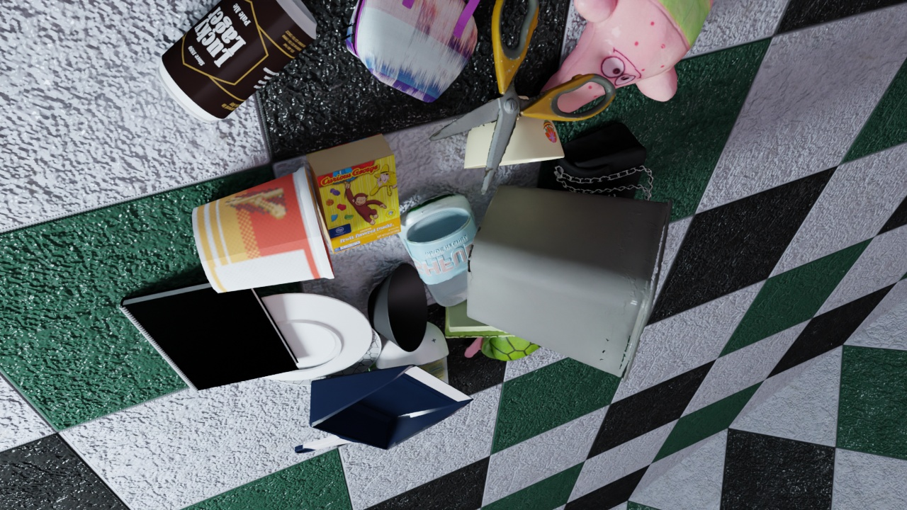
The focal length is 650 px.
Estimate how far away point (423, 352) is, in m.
0.963
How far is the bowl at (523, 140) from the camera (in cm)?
76.1
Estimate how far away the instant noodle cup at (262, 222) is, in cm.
70.0
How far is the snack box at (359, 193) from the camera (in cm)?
76.1
